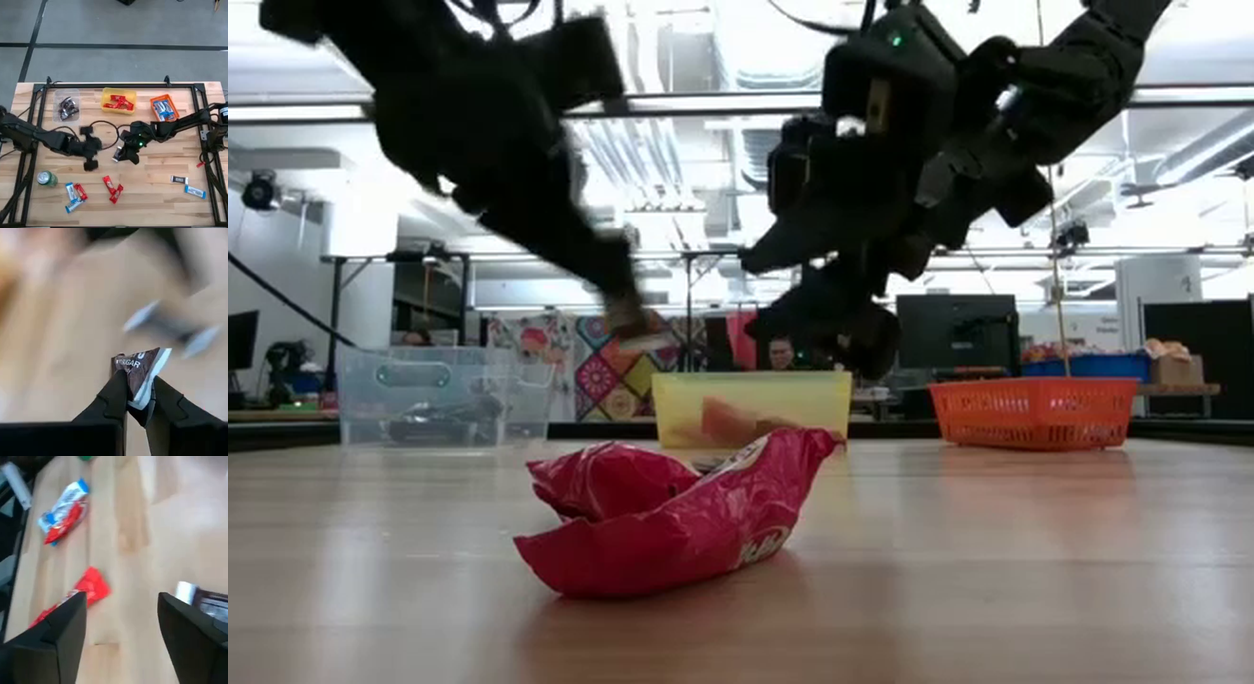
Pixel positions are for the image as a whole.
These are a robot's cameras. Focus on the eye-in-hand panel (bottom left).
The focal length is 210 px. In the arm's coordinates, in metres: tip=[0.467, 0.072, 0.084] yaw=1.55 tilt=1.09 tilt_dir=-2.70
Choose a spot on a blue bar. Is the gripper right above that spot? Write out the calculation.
Blue bar: at (63, 512)
Going straight down, the gripper lands at: (187, 633)
Gap right in the picture ≈ -0.143 m
Gap up in the picture ≈ 0.206 m
Picture right, in the arm's axes = (cos(yaw), sin(yaw)) = (cos(1.55), sin(1.55)) = (0.021, 1.000)
Picture up, in the arm's axes = (-sin(yaw), cos(yaw)) = (-1.000, 0.021)
Move = gap right × picture right + gap up × picture up = -0.143 × (0.021, 1.000) + 0.206 × (-1.000, 0.021) = (-0.209, -0.139) m
New position = tip + move = (0.467, 0.072) + (-0.209, -0.139) = (0.258, -0.067) m
Length of the move = √((-0.209)² + (-0.139)²) = 0.251 m
Lined up (within 0.02 m)? 0.251 ≥ 0.02, so no
